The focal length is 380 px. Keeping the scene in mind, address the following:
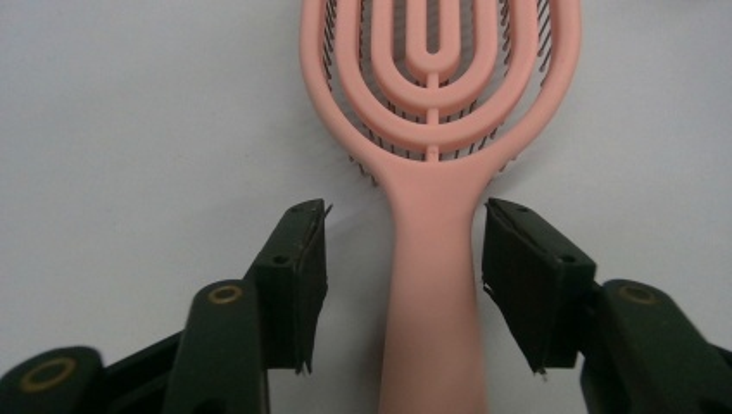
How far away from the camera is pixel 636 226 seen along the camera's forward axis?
12.0 cm

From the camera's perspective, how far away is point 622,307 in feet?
0.194

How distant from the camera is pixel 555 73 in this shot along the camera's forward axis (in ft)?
0.318

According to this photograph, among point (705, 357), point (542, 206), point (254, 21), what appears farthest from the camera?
point (254, 21)

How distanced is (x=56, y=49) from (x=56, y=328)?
10.2 centimetres

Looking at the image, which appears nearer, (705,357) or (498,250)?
(705,357)

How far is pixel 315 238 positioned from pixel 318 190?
0.146ft

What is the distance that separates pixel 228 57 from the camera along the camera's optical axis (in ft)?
0.452

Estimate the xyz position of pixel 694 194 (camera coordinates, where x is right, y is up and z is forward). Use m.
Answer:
(0.109, 0.004, 0.123)

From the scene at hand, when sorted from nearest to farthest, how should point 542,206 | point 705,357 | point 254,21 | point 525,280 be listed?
1. point 705,357
2. point 525,280
3. point 542,206
4. point 254,21

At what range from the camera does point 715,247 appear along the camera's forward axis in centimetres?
11.8

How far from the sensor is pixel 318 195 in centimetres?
12.3

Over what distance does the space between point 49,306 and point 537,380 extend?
14.8 cm

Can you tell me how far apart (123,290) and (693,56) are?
0.701 feet

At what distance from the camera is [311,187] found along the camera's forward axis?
12.4cm

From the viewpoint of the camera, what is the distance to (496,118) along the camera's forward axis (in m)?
0.098

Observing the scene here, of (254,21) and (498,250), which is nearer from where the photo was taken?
(498,250)

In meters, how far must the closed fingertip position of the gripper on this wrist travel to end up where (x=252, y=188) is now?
0.051

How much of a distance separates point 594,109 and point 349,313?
0.110 metres

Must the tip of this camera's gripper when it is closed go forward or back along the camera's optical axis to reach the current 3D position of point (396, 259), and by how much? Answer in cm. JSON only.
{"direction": "back", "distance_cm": 1.9}

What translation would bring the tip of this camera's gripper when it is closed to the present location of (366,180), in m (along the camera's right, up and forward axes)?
(-0.010, 0.015, 0.012)

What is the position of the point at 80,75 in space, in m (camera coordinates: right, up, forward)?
(-0.104, 0.048, 0.136)

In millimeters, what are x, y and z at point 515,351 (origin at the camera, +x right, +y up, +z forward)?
(45, -43, 110)

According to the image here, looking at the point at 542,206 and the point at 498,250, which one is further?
the point at 542,206

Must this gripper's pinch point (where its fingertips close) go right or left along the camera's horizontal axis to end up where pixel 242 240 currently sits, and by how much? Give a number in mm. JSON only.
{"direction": "left", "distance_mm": 50}

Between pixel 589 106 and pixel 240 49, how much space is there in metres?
0.128

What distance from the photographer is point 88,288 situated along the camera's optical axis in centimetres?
11.5
